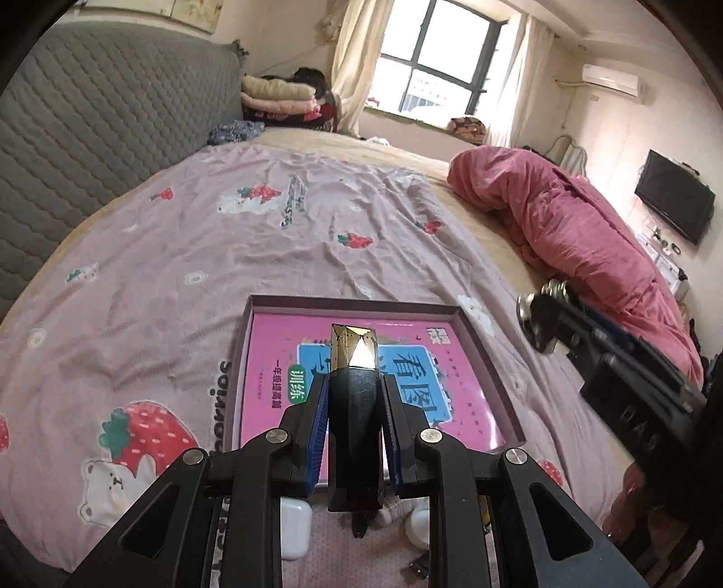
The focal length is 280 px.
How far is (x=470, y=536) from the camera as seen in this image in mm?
40

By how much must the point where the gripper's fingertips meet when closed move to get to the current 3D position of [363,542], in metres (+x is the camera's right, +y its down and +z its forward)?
(0.006, 0.171, 0.053)

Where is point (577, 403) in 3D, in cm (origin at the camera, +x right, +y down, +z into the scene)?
(37.5, 15.9, 34.5)

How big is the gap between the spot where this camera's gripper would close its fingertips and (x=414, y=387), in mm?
203

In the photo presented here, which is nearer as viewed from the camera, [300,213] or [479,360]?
[479,360]

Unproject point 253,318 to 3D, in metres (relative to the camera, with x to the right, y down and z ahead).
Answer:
(-0.132, 0.010, 0.338)

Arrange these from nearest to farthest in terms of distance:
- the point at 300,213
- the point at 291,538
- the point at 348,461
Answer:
1. the point at 348,461
2. the point at 291,538
3. the point at 300,213

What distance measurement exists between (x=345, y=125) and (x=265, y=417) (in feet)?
8.40

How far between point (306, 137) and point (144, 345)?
142.3 cm

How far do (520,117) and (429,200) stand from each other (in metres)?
2.81

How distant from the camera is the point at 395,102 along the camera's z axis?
273.4 cm

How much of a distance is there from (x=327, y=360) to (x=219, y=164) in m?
0.73

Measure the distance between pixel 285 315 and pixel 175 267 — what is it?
0.679 ft

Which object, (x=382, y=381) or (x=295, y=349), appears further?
(x=295, y=349)

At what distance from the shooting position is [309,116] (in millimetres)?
1498

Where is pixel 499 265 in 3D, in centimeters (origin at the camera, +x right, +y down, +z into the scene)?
(37.4, -11.6, 65.6)

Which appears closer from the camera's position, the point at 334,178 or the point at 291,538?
the point at 291,538

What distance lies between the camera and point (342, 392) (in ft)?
0.36

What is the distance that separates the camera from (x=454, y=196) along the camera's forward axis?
1.01 m

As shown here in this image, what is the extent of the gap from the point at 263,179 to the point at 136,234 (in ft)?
1.25

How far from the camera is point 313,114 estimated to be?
4.945 feet

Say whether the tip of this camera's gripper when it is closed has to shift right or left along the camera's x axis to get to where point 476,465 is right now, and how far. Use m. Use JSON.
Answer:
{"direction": "right", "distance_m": 0.034}

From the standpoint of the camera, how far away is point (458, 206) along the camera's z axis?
0.92m

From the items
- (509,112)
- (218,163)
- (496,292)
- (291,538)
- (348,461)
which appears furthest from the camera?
(509,112)

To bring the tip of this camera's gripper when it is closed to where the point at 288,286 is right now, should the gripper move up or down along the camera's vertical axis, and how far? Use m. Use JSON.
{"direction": "up", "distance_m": 0.070}

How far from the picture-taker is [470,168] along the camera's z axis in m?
0.91

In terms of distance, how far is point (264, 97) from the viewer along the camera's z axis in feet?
4.32
